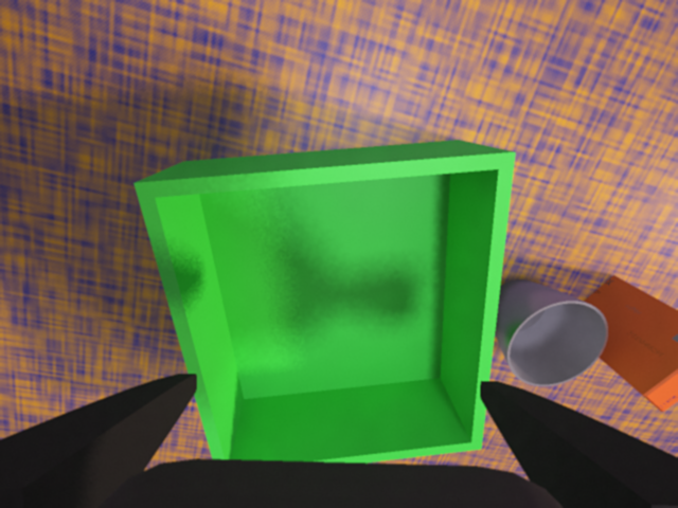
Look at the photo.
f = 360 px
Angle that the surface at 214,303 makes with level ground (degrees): 90
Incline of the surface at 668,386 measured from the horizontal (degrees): 1
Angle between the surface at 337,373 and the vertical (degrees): 90
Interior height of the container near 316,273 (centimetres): 4
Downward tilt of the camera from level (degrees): 67
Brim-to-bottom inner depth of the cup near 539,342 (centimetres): 3
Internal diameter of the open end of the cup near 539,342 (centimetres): 4
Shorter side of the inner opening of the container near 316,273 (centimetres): 11
